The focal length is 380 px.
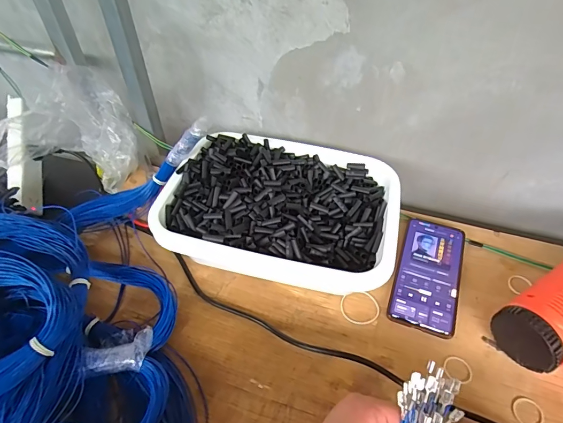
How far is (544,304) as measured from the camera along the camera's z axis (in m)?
0.392

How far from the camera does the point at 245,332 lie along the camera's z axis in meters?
0.449

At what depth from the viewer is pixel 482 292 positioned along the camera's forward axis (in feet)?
1.567

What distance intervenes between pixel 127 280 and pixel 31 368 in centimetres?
14.0

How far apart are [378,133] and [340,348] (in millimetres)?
313

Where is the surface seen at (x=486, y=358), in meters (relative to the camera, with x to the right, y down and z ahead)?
(0.229, 0.164, 0.423)

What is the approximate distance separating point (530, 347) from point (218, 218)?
36.1cm

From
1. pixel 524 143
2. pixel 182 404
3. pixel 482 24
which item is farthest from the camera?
pixel 524 143

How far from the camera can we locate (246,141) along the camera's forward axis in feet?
1.798

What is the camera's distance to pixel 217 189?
48.2 cm

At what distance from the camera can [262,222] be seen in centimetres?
45.4

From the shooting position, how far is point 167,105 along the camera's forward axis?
0.653 m

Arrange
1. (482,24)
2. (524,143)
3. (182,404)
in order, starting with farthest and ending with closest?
1. (524,143)
2. (482,24)
3. (182,404)

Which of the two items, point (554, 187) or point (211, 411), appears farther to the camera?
point (554, 187)

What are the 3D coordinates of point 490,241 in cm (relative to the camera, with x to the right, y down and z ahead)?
(29.2, 4.2, 53.0)

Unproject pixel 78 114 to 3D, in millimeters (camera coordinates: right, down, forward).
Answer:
(-291, -139, 545)

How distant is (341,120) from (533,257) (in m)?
0.328

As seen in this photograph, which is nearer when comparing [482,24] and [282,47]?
[482,24]

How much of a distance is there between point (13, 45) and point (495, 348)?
77.1 centimetres

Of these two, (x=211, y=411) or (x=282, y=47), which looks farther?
(x=282, y=47)

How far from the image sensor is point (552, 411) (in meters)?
0.390

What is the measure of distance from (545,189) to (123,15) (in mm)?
617

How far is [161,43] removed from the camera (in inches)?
22.80
